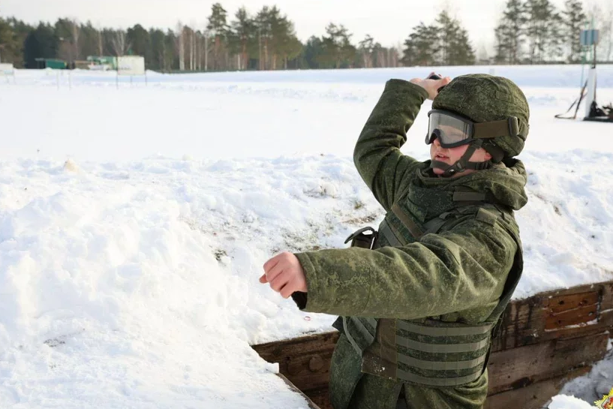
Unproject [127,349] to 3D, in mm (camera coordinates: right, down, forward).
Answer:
(-927, 749, 3111)

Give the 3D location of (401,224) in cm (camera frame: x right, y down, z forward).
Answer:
(40, 8, 253)

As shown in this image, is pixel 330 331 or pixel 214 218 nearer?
pixel 330 331

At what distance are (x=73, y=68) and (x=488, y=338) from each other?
67.0m

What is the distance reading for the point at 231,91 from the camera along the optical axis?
2544cm

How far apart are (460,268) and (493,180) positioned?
50 centimetres

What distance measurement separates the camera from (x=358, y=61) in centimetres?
7932

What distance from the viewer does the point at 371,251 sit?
1.81 metres

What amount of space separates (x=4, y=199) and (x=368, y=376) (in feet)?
9.65

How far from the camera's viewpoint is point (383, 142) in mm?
3032

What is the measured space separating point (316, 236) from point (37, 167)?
10.4ft

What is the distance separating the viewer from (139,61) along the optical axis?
51.0m

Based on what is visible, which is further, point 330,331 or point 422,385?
point 330,331

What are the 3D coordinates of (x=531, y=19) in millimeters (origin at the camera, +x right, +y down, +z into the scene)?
(19886, -16377, 53790)

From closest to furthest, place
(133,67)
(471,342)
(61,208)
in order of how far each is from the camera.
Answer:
(471,342)
(61,208)
(133,67)

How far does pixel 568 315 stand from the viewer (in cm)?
517

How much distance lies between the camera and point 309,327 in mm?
4157

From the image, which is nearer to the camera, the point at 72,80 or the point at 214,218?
the point at 214,218

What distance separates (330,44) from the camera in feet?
212

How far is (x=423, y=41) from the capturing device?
53.6 m

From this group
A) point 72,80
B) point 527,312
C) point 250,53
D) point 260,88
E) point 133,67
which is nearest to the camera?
point 527,312

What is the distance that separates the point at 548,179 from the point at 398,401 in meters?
4.71

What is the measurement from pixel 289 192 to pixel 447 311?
3936 mm
